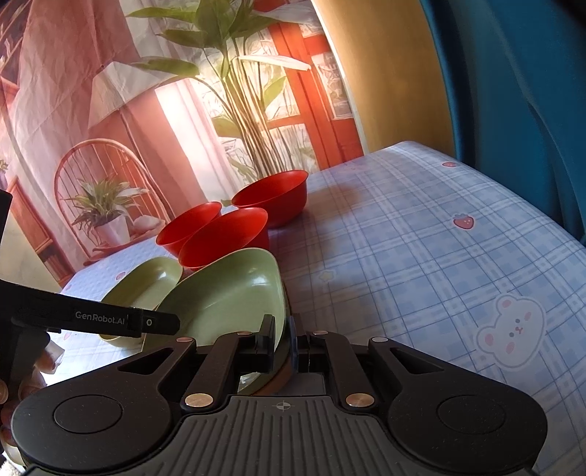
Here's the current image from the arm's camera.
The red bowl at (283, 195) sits 33.6cm from the camera.
